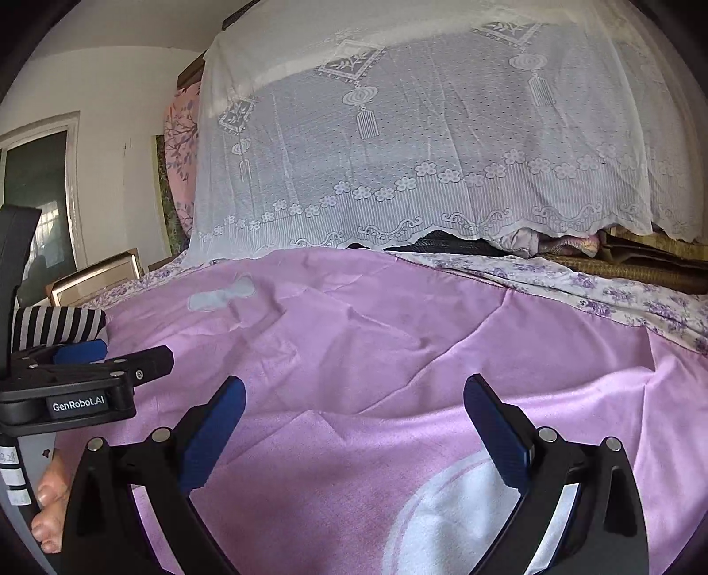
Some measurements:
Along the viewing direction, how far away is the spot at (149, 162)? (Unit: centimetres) Its depth is about 113.8 centimetres.
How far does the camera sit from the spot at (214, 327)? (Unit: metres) Approximately 0.359 metres.
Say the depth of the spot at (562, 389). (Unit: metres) Maybe 0.192 metres.
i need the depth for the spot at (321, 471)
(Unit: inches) 6.1 inches or so.
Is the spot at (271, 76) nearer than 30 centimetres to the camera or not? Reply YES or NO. NO.
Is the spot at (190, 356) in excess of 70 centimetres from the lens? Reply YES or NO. NO.
